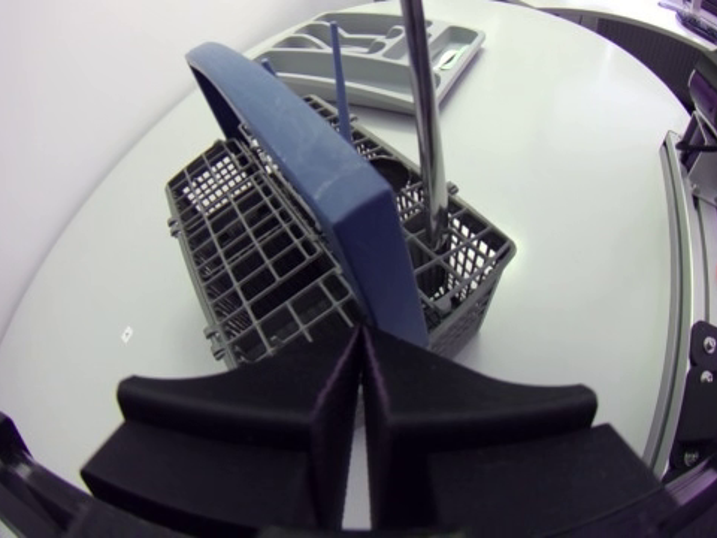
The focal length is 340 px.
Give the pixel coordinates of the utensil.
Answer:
(421, 120)

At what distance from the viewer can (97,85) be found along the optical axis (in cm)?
43.4

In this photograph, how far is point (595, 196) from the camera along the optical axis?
29.1 centimetres

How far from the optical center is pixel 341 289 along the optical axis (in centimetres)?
17.8

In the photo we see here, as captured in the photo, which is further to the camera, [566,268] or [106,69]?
[106,69]

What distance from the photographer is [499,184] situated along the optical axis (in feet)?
1.061

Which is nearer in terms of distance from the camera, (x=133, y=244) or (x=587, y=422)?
(x=587, y=422)

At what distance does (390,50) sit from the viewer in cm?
44.3

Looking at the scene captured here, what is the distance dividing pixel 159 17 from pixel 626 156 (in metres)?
0.867

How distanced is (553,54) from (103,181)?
89.1 centimetres

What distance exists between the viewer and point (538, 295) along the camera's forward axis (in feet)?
0.847

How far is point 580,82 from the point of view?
1.289ft

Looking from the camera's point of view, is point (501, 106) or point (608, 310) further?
point (501, 106)

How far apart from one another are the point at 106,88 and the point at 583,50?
0.944m

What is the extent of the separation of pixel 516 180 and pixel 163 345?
410mm

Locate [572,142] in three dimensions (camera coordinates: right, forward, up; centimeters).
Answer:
(26.4, 33.4, 15.1)

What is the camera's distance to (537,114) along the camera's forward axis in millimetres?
368

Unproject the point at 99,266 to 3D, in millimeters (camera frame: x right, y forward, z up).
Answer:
(-382, 392, -5)
